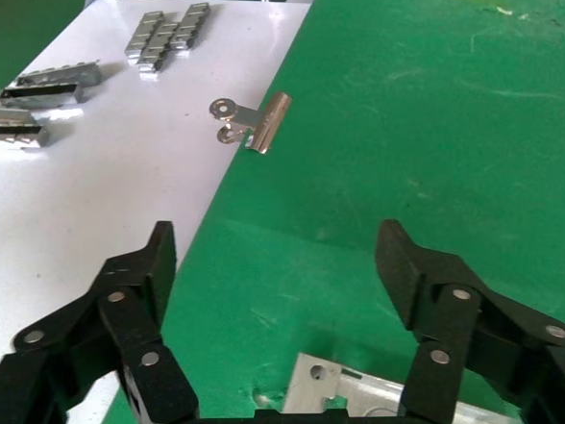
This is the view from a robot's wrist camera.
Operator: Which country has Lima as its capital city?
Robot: Peru
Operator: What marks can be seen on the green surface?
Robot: Light scratches and scuffs
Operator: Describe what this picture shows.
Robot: Two black gripper fingers reach over a green and white work surface with a silver bulldog clip, several ridged metallic pieces and part of a metal bracket on it.
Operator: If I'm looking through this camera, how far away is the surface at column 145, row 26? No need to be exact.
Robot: 665 mm
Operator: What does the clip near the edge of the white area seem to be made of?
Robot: It seems to be made of shiny metal.
